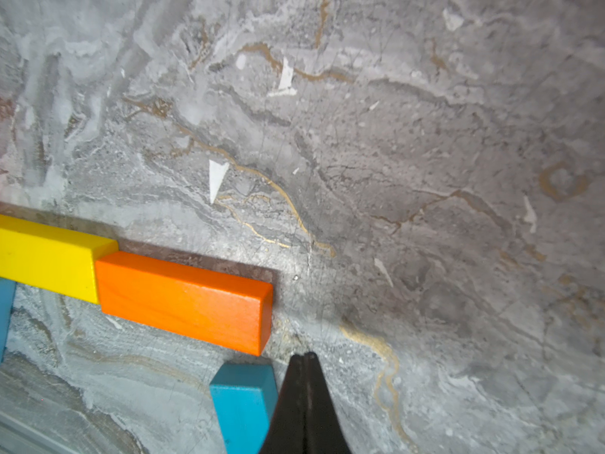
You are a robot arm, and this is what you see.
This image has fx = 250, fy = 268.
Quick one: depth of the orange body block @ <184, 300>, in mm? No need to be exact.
Around 120mm.
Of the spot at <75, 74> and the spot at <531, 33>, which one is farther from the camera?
The spot at <75, 74> lies farther out.
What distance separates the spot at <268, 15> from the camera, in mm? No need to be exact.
The spot at <268, 15> sits about 96mm away.
